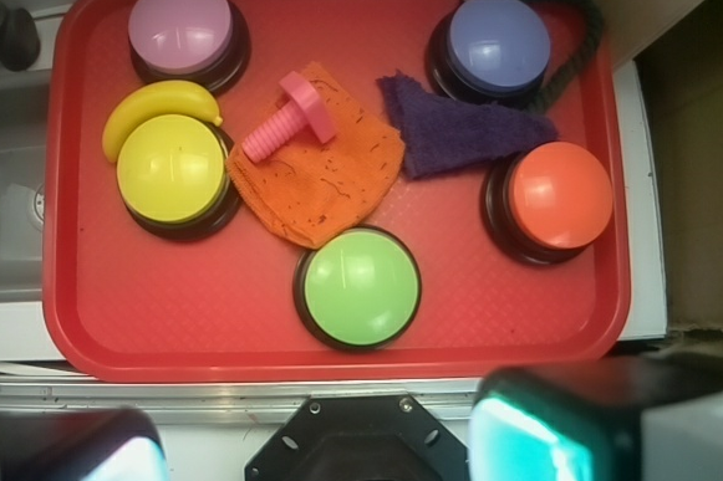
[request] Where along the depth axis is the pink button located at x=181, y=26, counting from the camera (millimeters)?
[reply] 265mm from the camera.
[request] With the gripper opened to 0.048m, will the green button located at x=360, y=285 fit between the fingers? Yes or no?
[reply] No.
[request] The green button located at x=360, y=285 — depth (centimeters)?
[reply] 25.4cm or so.
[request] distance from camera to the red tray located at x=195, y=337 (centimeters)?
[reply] Depth: 28.4cm.
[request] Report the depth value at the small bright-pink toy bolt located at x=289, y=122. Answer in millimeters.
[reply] The depth is 258mm.
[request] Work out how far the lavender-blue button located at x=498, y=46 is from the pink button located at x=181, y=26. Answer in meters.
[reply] They're about 0.213m apart.
